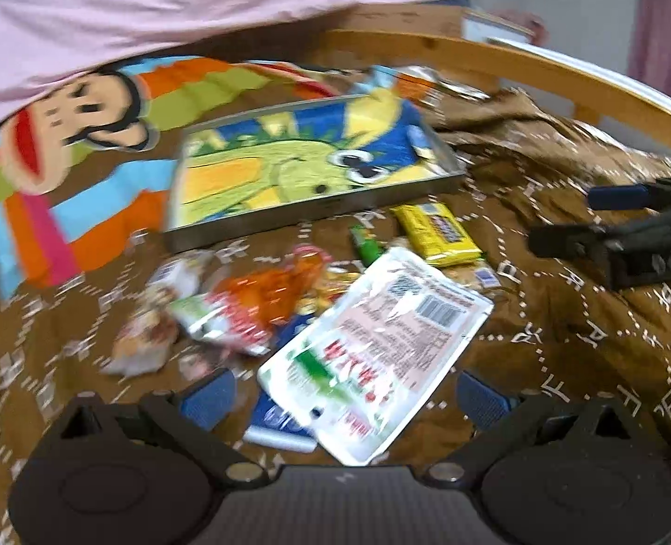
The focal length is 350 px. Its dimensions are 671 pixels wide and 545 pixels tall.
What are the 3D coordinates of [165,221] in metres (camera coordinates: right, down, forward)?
(-0.188, -0.058, 0.349)

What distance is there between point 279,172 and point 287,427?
338 millimetres

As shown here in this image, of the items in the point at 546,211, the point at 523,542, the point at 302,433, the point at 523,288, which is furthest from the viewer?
the point at 546,211

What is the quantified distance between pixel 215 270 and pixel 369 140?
0.30 meters

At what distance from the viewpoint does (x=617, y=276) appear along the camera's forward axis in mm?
112

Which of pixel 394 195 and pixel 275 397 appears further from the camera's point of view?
pixel 394 195

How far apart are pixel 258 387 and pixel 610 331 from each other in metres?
0.30

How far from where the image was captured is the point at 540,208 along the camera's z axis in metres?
0.34

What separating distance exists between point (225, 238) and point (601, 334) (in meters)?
0.38

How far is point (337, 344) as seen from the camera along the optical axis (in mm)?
235

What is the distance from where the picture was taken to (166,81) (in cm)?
50.5

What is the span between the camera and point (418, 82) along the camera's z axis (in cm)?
51.1

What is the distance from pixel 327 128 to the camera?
51.8cm

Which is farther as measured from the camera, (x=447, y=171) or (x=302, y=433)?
(x=447, y=171)

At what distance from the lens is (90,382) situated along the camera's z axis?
0.679ft

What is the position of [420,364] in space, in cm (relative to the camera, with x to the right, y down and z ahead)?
(5.8, 6.2, 22.5)

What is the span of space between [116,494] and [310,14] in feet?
2.74

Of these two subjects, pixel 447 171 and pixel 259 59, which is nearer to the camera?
pixel 447 171

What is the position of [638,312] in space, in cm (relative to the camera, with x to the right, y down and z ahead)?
(29.6, 3.5, 24.0)

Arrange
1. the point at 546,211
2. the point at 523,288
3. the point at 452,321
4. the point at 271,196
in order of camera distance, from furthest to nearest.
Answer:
the point at 271,196
the point at 546,211
the point at 523,288
the point at 452,321

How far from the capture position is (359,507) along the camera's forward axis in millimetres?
49

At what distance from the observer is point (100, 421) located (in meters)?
0.07

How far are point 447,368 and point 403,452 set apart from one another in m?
0.07
